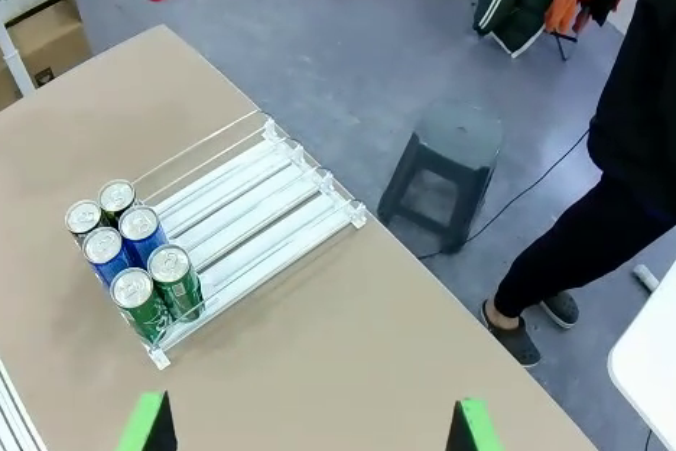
**How wide should I open the fingers to get around the grey stool? No need to be exact.**
~28 centimeters

**Using depth, how far is the rack at (250,214) from the grey stool at (455,142)? No need to be exact.**
~92 centimeters

**How far back from the lens is the grey stool? No need to be exact.**
~149 centimeters

